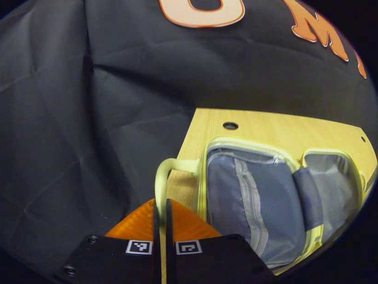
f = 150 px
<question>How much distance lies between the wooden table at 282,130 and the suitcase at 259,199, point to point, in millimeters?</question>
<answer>I'd say 378 millimeters.</answer>
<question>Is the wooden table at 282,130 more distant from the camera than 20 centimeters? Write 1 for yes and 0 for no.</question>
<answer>1</answer>
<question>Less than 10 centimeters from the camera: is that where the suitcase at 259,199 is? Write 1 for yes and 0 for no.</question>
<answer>0</answer>
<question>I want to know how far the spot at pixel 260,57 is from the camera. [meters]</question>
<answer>Roughly 0.40 meters from the viewpoint.</answer>
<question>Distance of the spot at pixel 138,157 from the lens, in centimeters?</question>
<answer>Looks like 64 centimeters.</answer>
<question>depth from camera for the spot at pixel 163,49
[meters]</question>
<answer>The depth is 0.42 meters.</answer>
